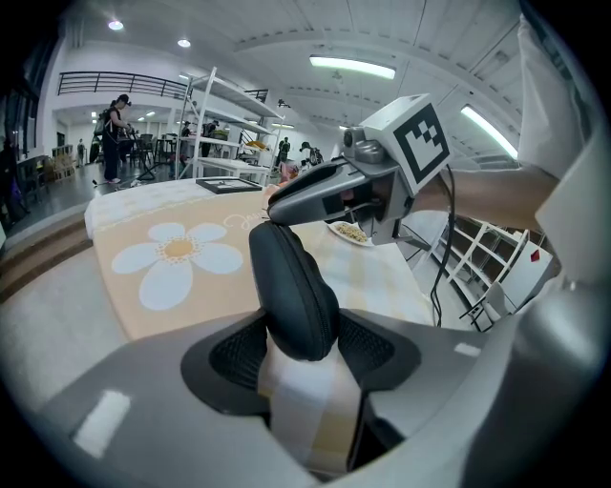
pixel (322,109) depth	329 centimeters
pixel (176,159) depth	160 centimeters
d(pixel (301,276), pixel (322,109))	504 centimeters
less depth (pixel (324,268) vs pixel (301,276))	pixel (301,276)
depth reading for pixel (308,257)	11 centimeters
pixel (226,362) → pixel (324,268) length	19 centimeters
